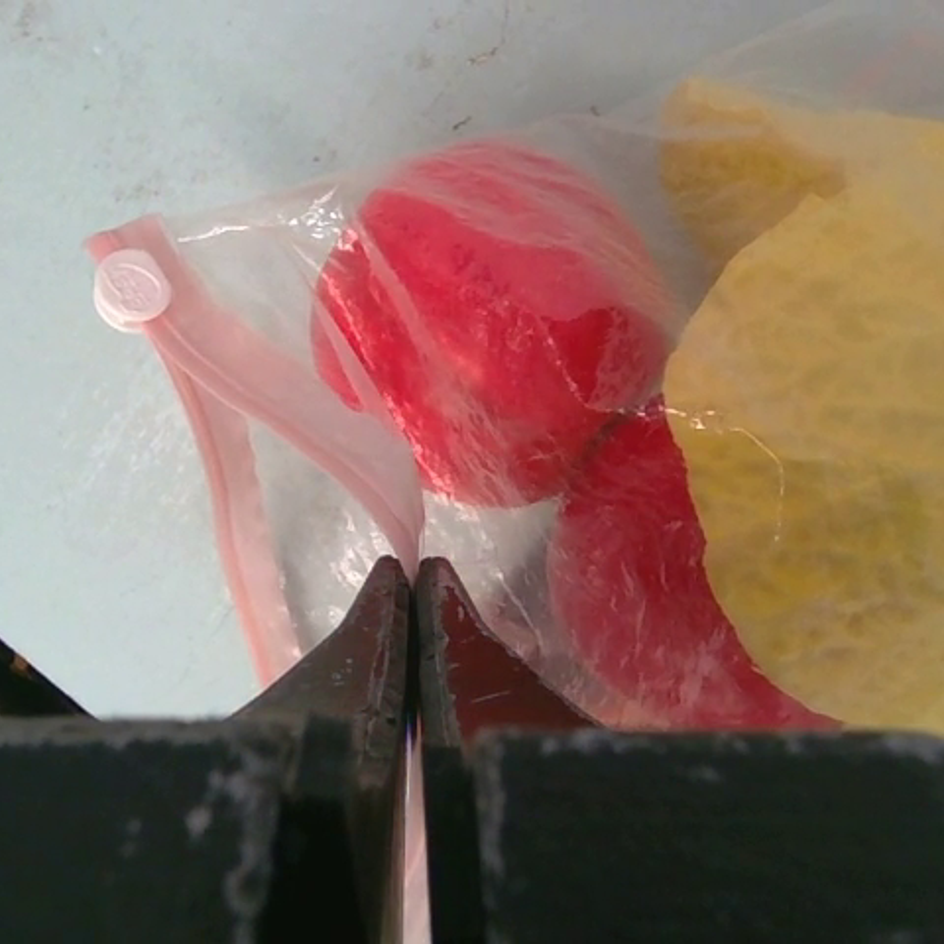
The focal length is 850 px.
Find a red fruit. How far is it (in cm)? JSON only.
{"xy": [486, 286], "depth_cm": 16.6}
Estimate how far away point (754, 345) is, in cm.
13.4
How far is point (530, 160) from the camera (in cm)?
19.4
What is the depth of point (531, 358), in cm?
16.4
